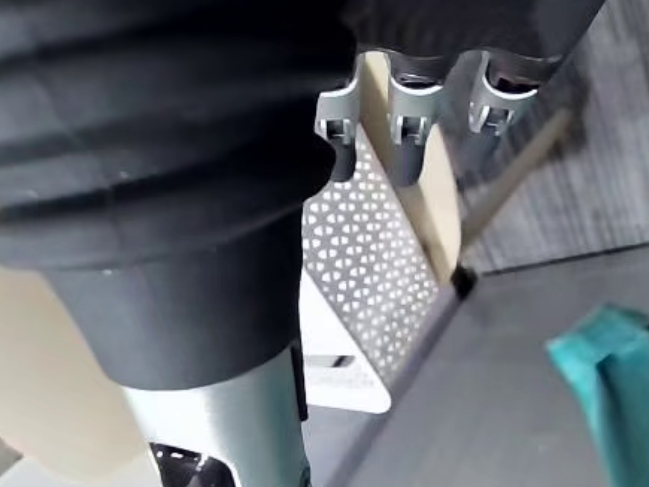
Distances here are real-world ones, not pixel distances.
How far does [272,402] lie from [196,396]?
12 millimetres

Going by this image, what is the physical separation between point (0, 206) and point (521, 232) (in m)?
0.939

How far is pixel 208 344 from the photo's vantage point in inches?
2.42

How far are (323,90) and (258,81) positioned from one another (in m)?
0.012

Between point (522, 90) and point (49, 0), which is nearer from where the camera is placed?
point (49, 0)

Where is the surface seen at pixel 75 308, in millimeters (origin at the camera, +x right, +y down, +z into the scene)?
(-34, 9, 63)

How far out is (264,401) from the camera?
0.067m

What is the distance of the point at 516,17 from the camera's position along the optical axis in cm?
7.5

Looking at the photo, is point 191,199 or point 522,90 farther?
point 522,90

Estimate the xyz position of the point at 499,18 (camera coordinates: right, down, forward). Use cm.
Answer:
(2.8, -3.6, 7.5)

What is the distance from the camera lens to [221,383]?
0.064m

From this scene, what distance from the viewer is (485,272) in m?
0.970

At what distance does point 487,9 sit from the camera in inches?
2.88

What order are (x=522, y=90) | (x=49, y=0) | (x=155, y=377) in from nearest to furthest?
1. (x=49, y=0)
2. (x=155, y=377)
3. (x=522, y=90)

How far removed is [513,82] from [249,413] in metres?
0.106

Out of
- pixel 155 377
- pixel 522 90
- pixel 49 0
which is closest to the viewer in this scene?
pixel 49 0

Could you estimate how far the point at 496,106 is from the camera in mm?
135

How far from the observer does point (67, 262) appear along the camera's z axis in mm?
55

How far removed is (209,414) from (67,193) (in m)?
0.035

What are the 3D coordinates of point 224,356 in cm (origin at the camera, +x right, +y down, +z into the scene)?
(-1.4, 1.6, 6.3)

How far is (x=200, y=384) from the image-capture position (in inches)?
2.49
